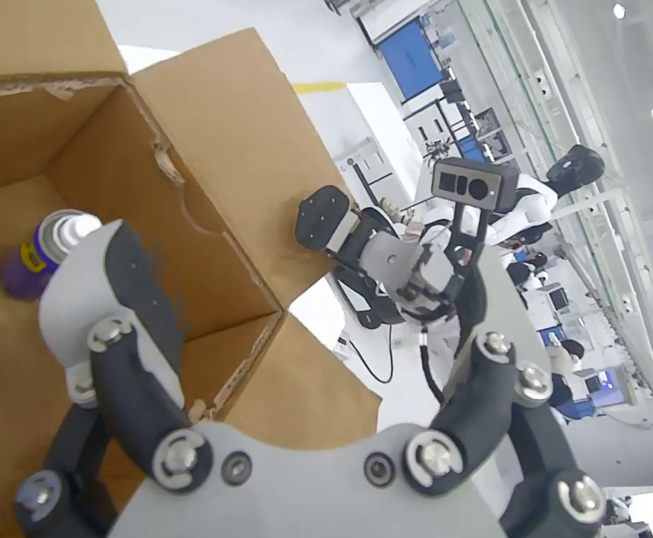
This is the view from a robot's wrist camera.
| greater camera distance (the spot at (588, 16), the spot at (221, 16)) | the spot at (588, 16) |
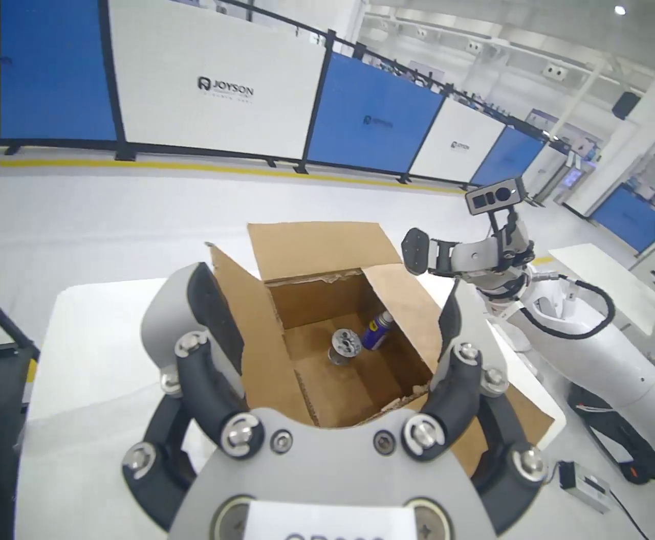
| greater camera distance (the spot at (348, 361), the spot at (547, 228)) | the spot at (547, 228) |
